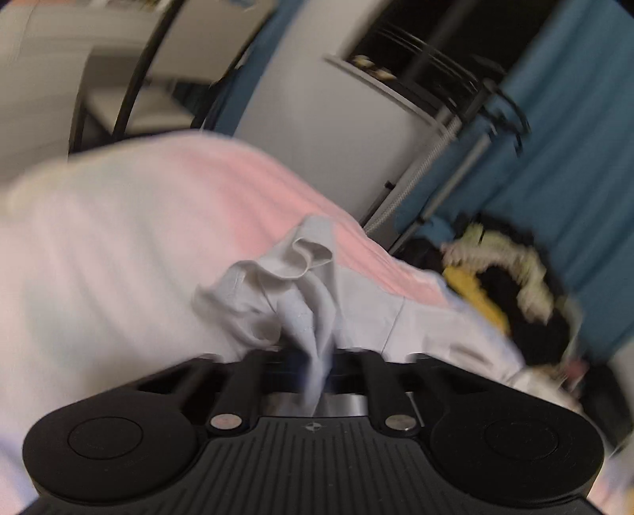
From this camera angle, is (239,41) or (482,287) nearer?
(239,41)

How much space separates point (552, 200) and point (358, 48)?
119.4cm

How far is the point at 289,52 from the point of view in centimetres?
120.8

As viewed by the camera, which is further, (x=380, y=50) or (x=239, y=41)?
(x=380, y=50)

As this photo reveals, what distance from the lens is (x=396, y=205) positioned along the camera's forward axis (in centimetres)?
114.0

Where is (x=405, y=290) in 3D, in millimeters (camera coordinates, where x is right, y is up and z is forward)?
(97, -27, 300)

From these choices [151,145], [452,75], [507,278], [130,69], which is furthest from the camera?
[452,75]

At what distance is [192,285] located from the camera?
17.2 cm

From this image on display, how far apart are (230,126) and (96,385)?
1595mm

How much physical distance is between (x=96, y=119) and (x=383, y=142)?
116.8cm

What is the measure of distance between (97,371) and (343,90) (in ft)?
4.71

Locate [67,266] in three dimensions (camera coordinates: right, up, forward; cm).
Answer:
(-14.4, -0.1, 13.1)

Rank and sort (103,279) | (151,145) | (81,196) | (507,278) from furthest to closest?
(507,278) → (151,145) → (81,196) → (103,279)

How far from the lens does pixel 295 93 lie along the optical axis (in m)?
1.30

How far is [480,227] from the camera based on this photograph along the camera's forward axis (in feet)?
3.73

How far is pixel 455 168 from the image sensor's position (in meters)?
0.90

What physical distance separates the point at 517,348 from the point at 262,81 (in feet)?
5.42

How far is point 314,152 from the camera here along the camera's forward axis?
1.39 m

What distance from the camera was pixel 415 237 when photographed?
104.3cm

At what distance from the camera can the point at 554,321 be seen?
807 mm

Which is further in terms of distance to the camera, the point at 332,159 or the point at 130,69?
the point at 332,159

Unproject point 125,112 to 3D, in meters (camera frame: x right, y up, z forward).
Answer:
(-0.513, 0.417, 0.613)

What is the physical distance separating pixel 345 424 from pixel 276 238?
0.19m
